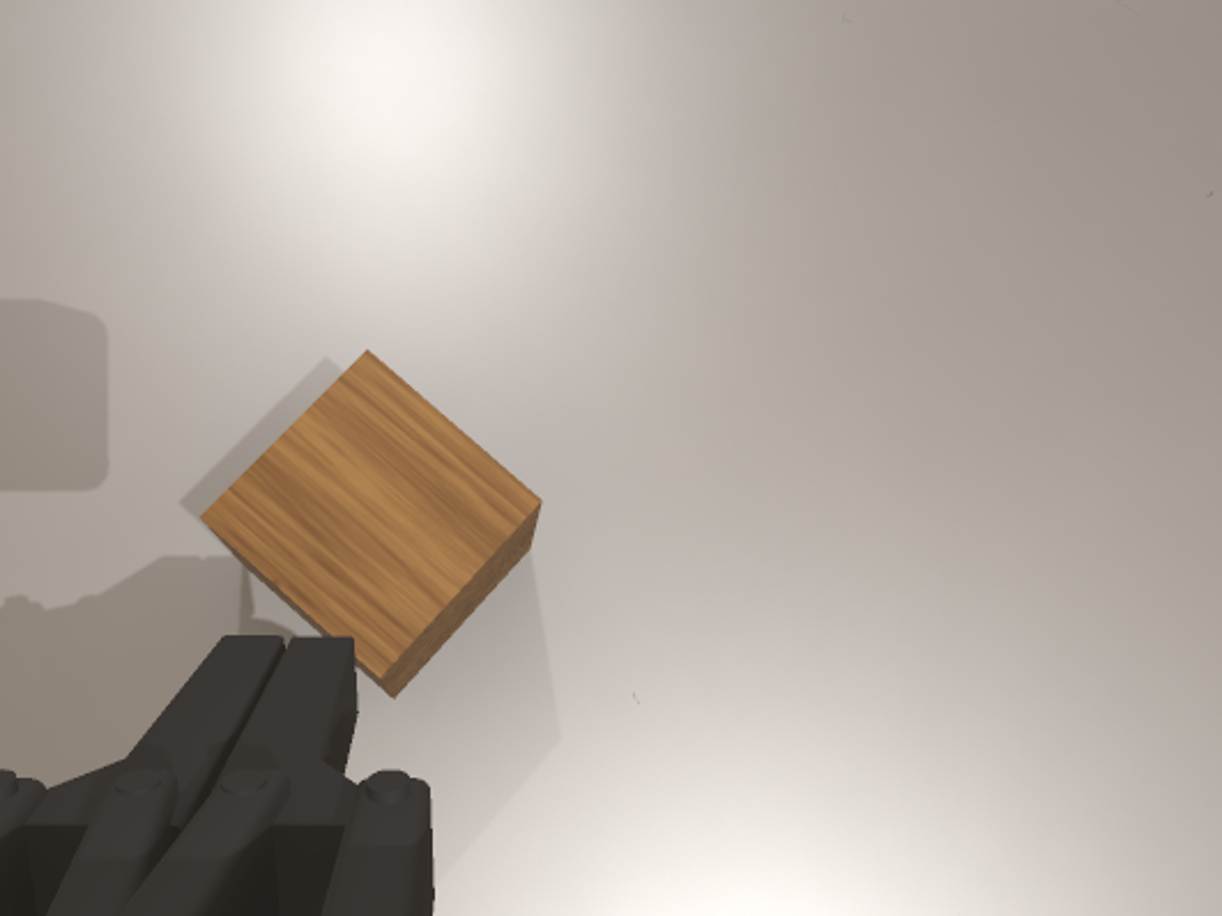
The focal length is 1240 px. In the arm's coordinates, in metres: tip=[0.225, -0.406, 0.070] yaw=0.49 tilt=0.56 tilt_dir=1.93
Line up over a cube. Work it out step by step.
Cube: pixel (378, 521)
Spot straight below the gripper: (358, 727)
Gap right in the picture ≈ 0.006 m
Gap up in the picture ≈ 0.037 m
Picture right, in the arm's axes = (cos(yaw), sin(yaw)) = (cos(0.49), sin(0.49)) = (0.882, 0.471)
Picture up, in the arm's axes = (-sin(yaw), cos(yaw)) = (-0.471, 0.882)
Move = gap right * picture right + gap up * picture up = 0.006 * (0.882, 0.471) + 0.037 * (-0.471, 0.882) = (-0.012, 0.035) m
New position = tip + move = (0.225, -0.406) + (-0.012, 0.035) = (0.213, -0.371) m
Length of the move = sqrt((-0.012)^2 + 0.035^2) = 0.037 m
Lined up before moving (within 0.02 m)? 0.037 >= 0.02, so no
